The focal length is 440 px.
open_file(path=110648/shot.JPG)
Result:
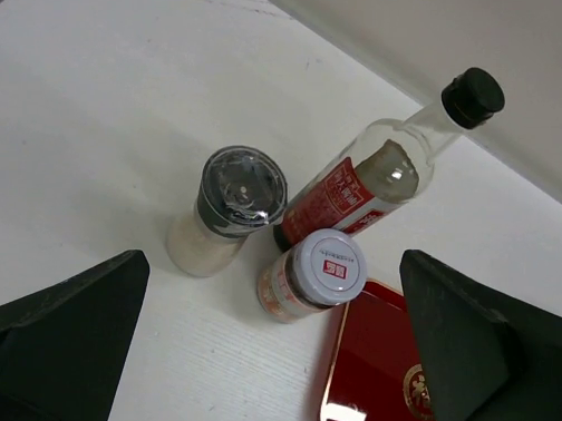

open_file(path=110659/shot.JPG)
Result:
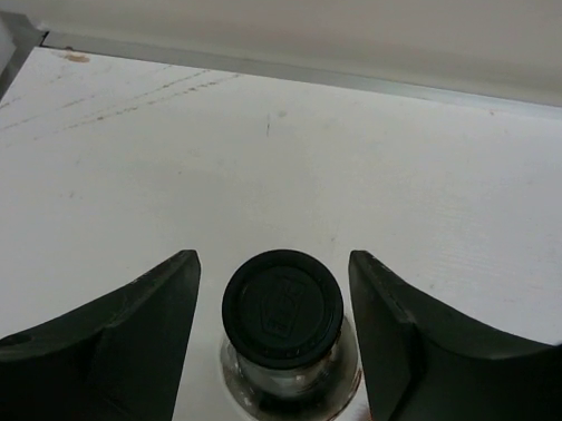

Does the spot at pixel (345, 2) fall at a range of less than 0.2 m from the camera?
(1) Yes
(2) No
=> (2) No
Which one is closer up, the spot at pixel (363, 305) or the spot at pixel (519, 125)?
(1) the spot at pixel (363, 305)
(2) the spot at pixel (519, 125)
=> (1) the spot at pixel (363, 305)
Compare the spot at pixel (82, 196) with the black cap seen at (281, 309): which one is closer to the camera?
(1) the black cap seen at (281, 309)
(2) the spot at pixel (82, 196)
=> (1) the black cap seen at (281, 309)
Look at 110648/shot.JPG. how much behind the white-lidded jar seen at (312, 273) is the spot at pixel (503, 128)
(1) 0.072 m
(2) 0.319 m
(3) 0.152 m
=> (2) 0.319 m
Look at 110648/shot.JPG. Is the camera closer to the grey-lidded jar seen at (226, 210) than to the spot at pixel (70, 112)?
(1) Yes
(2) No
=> (1) Yes
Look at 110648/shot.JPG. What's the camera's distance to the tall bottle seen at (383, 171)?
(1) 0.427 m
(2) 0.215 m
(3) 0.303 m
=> (3) 0.303 m
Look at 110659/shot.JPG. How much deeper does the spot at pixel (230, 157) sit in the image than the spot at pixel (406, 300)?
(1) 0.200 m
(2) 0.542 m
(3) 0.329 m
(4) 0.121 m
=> (3) 0.329 m
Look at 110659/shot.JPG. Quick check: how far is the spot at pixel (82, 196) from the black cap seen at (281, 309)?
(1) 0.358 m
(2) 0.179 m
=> (1) 0.358 m
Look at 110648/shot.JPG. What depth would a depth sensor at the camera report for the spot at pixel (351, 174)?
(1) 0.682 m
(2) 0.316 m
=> (2) 0.316 m
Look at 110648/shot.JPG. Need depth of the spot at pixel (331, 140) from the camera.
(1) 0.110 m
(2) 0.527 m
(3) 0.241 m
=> (2) 0.527 m
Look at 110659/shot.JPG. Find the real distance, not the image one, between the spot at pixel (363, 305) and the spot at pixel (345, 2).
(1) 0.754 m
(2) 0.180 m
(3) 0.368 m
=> (3) 0.368 m
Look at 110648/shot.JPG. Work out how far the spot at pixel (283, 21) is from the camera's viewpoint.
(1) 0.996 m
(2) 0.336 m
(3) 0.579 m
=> (3) 0.579 m
